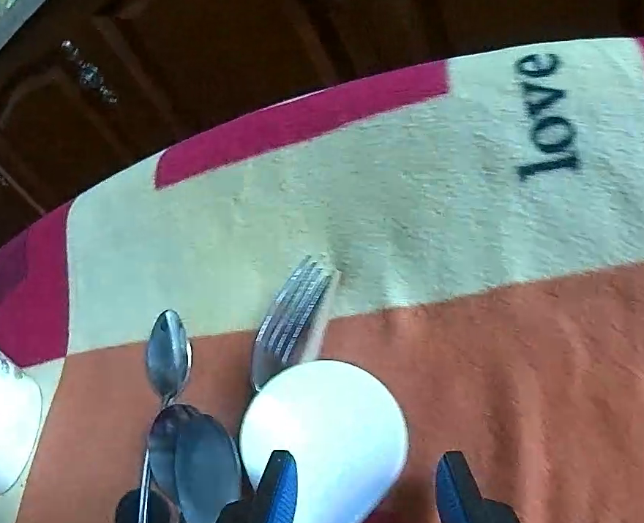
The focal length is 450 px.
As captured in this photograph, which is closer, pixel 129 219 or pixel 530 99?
pixel 530 99

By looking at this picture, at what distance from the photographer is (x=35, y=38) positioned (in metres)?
0.565

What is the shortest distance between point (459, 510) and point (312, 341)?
0.325 ft

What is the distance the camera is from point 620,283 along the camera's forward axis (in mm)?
133

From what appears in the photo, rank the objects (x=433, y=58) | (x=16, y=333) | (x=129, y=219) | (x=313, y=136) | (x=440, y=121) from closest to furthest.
(x=440, y=121)
(x=313, y=136)
(x=129, y=219)
(x=16, y=333)
(x=433, y=58)

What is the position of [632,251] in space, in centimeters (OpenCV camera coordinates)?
(10.9, -0.9, 13.4)

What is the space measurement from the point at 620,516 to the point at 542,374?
5.3cm

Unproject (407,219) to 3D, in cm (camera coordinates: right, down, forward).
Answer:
(3.4, -1.7, 17.9)

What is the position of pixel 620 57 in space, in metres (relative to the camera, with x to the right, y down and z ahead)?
(0.116, -0.091, 0.142)

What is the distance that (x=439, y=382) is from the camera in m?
0.146

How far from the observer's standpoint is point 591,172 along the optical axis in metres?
0.145

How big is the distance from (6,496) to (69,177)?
74.6 centimetres

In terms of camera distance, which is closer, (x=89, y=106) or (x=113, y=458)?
(x=113, y=458)

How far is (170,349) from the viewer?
8.02 inches

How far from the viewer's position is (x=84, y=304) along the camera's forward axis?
266mm

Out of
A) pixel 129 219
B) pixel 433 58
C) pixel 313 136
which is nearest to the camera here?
pixel 313 136

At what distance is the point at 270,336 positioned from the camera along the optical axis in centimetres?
17.3

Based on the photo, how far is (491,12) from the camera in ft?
1.571

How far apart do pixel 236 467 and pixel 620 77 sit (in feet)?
0.688

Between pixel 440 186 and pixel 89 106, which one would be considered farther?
pixel 89 106

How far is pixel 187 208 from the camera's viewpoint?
23.0cm

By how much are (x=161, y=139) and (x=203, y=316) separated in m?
0.609

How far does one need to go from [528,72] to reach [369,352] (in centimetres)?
13.1
